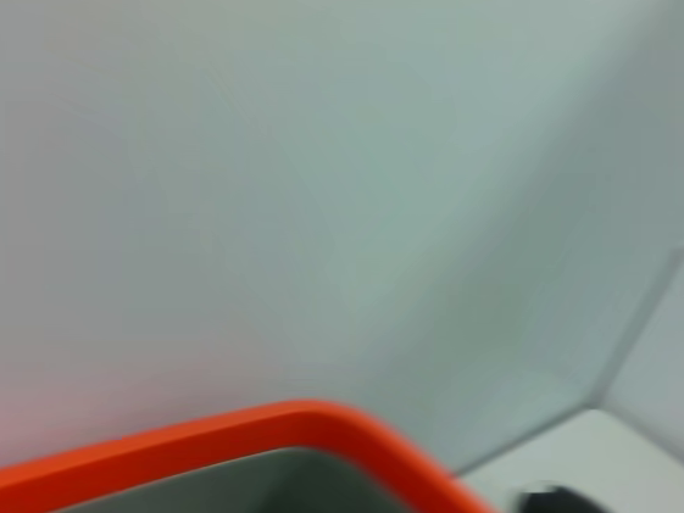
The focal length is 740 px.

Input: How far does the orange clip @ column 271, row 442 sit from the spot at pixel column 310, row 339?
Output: Approximately 6.9 cm
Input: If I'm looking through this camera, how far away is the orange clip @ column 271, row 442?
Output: Approximately 35.7 cm
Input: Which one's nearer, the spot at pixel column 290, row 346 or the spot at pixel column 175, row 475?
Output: The spot at pixel column 175, row 475
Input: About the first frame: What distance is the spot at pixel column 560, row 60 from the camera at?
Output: Approximately 43.9 cm
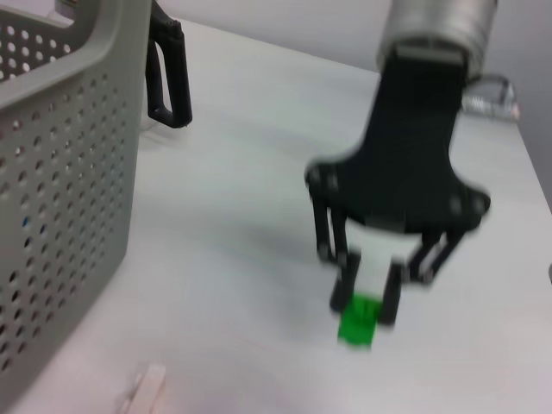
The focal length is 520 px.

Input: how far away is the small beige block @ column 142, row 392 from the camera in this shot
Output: Approximately 26.1 cm
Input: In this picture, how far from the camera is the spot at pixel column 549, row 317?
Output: Approximately 38.0 cm
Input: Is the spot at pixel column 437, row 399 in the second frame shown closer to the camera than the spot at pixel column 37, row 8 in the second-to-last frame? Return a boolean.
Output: False
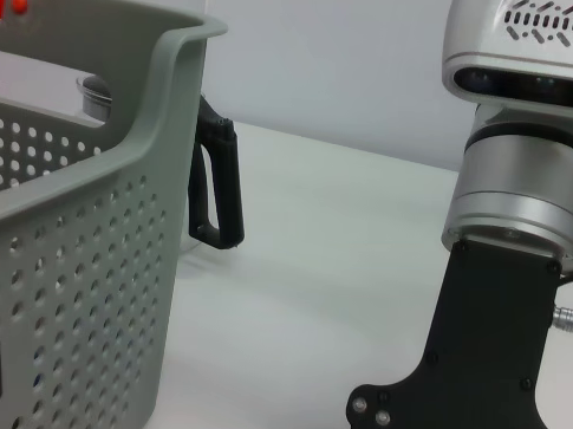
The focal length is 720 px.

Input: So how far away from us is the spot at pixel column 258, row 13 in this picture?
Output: Approximately 86.7 cm
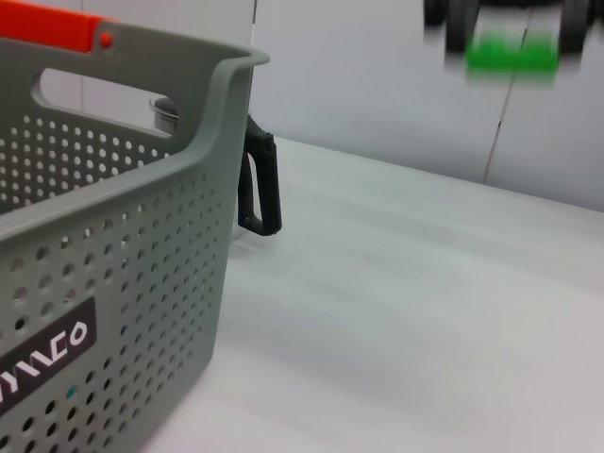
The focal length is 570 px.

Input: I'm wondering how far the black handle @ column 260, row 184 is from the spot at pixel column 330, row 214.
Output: Approximately 15.7 cm
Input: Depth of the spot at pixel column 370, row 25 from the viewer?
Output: Approximately 82.2 cm
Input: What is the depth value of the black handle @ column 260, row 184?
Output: Approximately 49.7 cm
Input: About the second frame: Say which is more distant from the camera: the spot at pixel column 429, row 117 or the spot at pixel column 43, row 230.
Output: The spot at pixel column 429, row 117
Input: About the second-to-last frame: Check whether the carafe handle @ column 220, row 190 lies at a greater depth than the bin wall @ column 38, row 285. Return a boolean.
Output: True
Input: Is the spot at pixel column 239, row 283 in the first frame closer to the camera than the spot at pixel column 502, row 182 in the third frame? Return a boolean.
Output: False
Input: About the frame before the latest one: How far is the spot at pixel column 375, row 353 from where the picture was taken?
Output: Approximately 44.3 cm
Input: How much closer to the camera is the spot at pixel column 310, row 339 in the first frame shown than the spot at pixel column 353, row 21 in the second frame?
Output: 39.5 cm
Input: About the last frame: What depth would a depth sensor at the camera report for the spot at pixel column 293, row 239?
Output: Approximately 56.0 cm
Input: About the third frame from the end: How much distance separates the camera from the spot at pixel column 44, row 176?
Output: Approximately 20.9 cm
